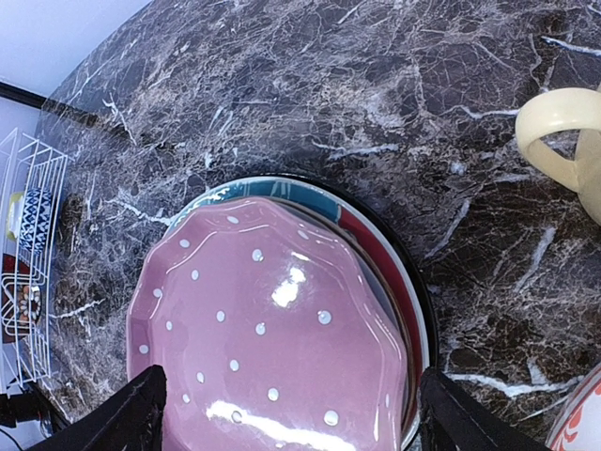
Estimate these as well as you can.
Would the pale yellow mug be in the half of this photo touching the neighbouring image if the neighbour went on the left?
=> no
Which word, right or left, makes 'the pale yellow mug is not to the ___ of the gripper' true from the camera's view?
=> left
